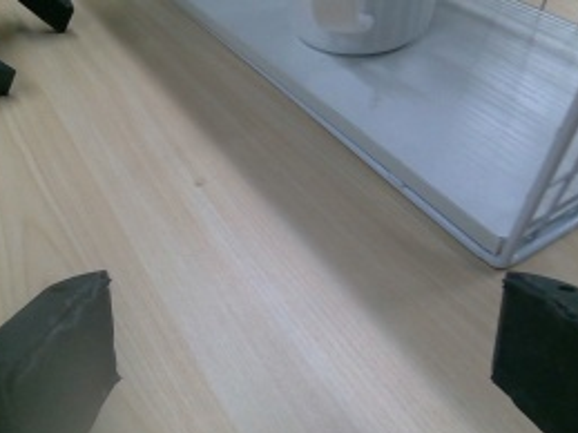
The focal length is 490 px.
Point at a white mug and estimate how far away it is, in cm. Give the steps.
Pixel: (344, 27)
Opposite edges: (295, 27), (427, 27)
Size in pixels = 427 - 295 = 132 px
Real size ≈ 7.1 cm
Distance = focal length · real size / size in pixels = 490 · 7.1 / 132 = 26.4 cm
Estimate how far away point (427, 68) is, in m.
0.25
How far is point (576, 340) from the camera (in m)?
0.08
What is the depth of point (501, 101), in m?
0.23
